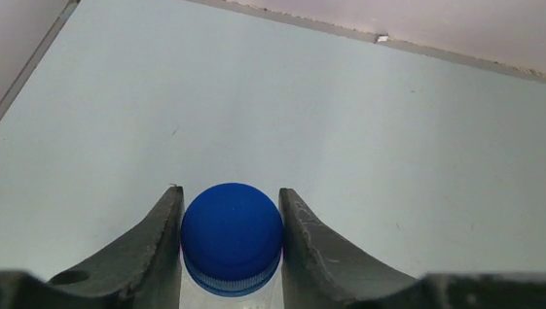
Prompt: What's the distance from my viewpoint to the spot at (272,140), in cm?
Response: 40.4cm

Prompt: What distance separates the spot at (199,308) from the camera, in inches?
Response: 12.7in

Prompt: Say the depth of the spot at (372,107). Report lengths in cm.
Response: 43.6cm

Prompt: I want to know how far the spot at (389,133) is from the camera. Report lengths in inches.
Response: 16.7in

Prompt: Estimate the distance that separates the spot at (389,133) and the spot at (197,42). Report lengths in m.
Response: 0.226m

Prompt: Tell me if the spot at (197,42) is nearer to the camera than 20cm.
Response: No

